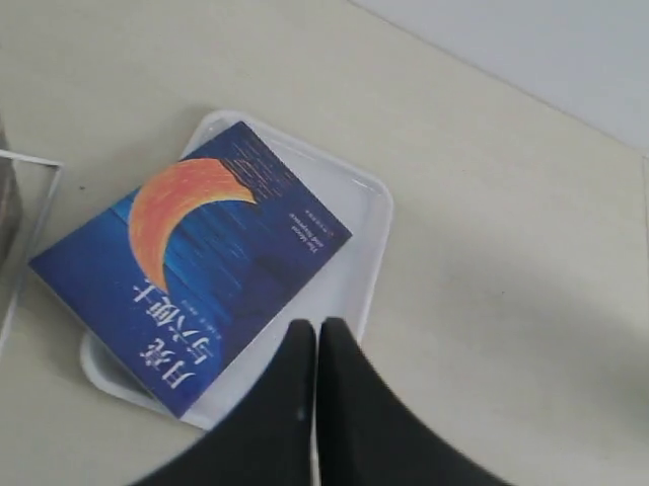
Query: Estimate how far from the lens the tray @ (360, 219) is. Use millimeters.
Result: About 478 millimeters
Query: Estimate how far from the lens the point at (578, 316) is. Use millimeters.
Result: About 520 millimeters
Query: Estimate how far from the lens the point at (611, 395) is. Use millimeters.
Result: About 492 millimeters
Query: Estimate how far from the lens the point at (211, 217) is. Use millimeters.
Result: About 406 millimeters
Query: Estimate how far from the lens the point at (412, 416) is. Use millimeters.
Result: About 77 millimeters
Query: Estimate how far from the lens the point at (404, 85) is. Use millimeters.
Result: About 575 millimeters
